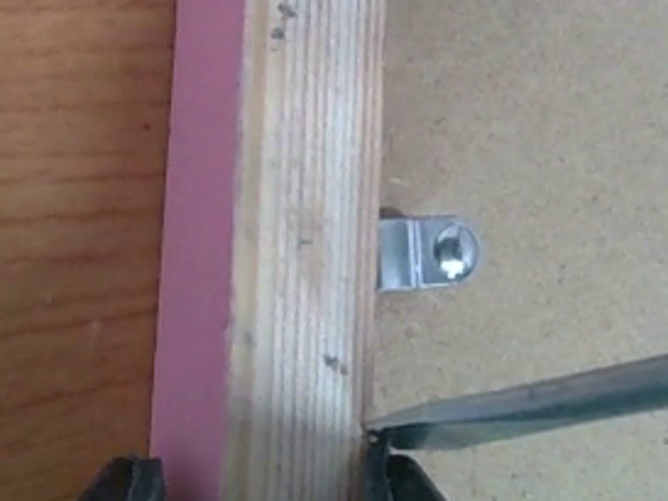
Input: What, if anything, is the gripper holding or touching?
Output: Apparently the pale wooden strip.
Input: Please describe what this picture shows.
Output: A strip of pale, grooved wood with a pink edge lies between a reddish-brown wood-grain surface and a tan board, to which a small metal bracket is fastened, while a dark, tapering object extends in from the right.
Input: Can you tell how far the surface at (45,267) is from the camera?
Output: 3.8 inches.
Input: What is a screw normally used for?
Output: A screw is normally used to fasten parts together.
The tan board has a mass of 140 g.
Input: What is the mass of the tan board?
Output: 140 g
